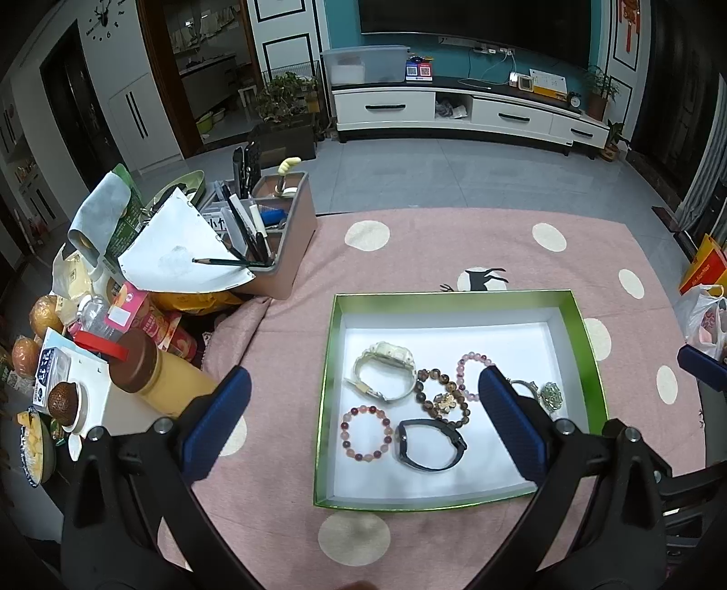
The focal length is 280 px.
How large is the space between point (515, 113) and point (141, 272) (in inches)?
78.23

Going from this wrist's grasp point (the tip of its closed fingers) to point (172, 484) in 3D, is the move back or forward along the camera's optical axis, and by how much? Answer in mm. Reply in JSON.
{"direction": "back", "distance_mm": 89}

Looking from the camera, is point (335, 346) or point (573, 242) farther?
point (573, 242)

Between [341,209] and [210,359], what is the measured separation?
3.285ft

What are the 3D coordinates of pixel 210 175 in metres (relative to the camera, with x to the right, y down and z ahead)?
(-1.067, -0.785, 1.624)

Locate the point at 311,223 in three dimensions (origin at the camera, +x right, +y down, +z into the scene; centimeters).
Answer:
(-8.5, -10.5, 44.7)

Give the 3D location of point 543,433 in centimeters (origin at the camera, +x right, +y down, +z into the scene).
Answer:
(5.4, 4.3, 6.2)

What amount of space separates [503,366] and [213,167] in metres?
2.139

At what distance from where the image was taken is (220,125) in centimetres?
240.5

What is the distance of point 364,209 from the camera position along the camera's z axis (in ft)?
3.903

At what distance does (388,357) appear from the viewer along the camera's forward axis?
0.278 m

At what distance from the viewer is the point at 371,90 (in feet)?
4.339

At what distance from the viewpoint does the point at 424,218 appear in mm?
455

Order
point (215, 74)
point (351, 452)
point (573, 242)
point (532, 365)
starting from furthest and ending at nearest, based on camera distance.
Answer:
1. point (215, 74)
2. point (573, 242)
3. point (532, 365)
4. point (351, 452)

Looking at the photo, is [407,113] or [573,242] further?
[407,113]

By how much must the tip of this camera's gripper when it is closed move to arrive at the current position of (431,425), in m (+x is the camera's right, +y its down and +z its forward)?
(0.070, 0.108, 0.128)

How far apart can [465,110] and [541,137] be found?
585 mm

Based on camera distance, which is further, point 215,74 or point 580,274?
point 215,74

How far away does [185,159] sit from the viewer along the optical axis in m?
1.946

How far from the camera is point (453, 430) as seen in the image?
242mm

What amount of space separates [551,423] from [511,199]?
55.38 inches

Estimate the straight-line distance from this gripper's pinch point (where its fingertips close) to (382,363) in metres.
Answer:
0.190

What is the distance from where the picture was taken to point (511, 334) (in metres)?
0.316

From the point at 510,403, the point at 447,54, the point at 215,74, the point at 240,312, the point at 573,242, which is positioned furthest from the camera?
the point at 215,74

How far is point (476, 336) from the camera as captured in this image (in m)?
0.321

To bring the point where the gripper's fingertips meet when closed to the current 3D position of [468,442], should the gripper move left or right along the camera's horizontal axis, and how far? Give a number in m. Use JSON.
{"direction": "right", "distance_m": 0.110}

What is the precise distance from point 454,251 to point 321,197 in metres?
1.006
